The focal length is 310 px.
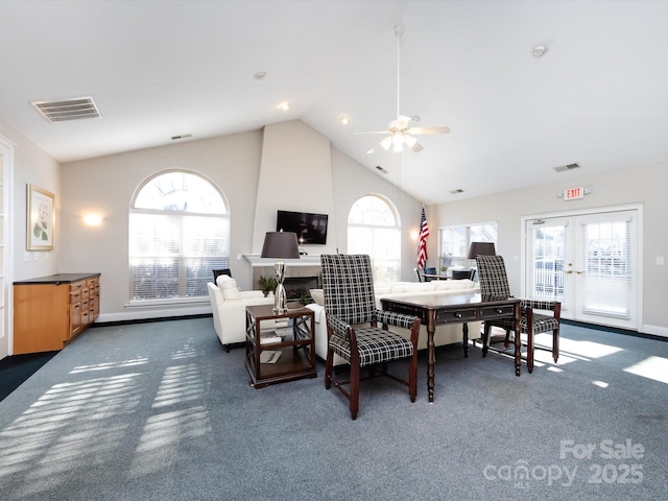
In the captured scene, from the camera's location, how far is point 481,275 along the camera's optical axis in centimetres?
386

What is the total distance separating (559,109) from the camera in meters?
4.43

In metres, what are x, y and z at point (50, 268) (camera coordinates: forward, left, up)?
(4.89, 4.41, -0.28)

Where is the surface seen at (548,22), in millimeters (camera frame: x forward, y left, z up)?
(3383, -2313, 2460)

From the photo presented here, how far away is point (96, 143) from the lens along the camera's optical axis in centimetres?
484

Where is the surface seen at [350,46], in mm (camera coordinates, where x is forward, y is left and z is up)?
(4375, -226, 2846)

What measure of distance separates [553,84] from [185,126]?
5.49 meters

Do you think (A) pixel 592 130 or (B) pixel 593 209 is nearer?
(A) pixel 592 130

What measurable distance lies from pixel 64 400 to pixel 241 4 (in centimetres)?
374

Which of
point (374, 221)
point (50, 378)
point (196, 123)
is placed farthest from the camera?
point (374, 221)

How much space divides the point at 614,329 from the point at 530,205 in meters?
2.61

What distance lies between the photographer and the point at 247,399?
2646mm

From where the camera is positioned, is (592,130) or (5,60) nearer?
(5,60)

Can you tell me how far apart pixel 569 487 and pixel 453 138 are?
213 inches

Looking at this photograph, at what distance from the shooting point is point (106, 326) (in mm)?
5371

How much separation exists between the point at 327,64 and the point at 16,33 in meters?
3.40

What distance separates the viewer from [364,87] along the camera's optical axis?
5.39m

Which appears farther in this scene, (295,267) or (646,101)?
(295,267)

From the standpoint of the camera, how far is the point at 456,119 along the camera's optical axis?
211 inches

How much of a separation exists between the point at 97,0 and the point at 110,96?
5.07ft

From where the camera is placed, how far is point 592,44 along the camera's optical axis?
3469 millimetres

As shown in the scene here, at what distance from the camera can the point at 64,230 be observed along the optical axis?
530 centimetres

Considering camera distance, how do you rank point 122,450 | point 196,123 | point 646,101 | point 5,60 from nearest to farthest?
point 122,450, point 5,60, point 646,101, point 196,123
